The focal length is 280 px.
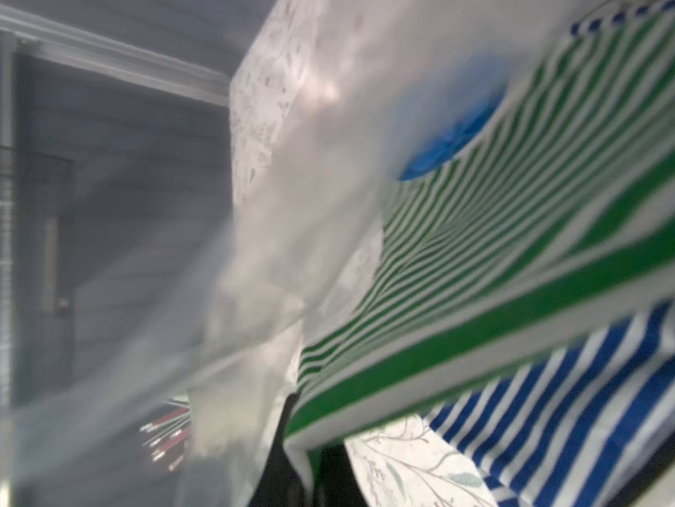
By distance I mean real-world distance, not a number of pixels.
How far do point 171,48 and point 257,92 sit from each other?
0.235 m

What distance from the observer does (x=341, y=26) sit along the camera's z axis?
11.44 inches

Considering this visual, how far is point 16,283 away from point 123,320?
16.3 cm

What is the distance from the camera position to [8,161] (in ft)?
1.323

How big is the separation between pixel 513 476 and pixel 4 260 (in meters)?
0.675

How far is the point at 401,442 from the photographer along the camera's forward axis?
249 mm

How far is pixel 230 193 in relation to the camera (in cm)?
62.1

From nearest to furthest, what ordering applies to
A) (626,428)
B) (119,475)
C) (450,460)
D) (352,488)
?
(352,488) < (626,428) < (450,460) < (119,475)

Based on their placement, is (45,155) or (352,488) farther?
(45,155)

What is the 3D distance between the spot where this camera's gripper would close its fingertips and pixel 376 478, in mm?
235

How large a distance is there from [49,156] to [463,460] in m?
0.689

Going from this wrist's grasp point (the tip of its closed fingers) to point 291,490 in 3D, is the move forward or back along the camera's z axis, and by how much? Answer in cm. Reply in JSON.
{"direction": "back", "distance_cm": 3.5}

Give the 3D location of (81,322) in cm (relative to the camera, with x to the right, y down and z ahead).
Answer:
(-45.1, 11.3, 46.1)

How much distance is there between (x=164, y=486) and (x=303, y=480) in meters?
0.698

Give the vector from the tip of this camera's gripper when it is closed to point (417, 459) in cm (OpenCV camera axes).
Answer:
(7.1, 10.6, 14.2)

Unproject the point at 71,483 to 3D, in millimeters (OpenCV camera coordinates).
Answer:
(-464, 372, 457)

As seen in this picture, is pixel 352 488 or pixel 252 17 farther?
pixel 252 17

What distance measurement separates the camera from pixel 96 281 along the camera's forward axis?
1.556ft

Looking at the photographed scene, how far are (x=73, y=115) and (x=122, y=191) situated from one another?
0.140m

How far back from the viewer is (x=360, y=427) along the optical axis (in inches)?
3.10

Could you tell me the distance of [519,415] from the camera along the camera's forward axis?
17.9 centimetres

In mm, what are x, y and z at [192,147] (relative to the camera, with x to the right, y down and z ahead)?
(-312, -211, 576)

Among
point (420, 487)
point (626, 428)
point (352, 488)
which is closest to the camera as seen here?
point (352, 488)

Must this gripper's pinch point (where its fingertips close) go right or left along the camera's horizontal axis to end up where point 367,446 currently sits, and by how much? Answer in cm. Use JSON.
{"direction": "right", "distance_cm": 3.5}

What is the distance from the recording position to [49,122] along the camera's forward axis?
440 mm

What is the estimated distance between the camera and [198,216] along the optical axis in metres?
0.581

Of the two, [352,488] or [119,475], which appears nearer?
[352,488]
